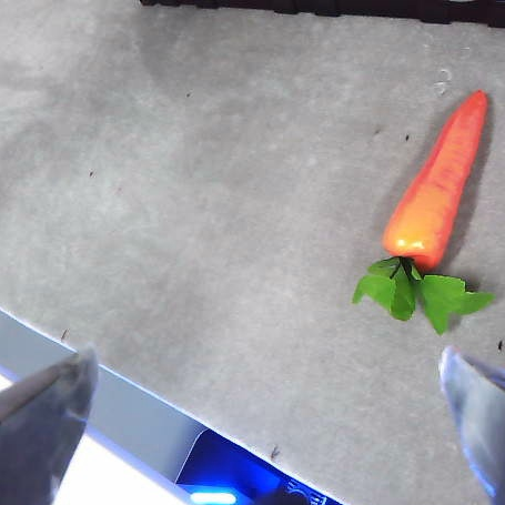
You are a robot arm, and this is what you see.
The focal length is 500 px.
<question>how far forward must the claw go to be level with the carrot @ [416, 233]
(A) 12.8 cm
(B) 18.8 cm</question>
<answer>B</answer>
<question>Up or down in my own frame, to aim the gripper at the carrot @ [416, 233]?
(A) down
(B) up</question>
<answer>A</answer>
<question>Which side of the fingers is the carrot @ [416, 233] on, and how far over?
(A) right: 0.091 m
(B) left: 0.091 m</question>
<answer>A</answer>
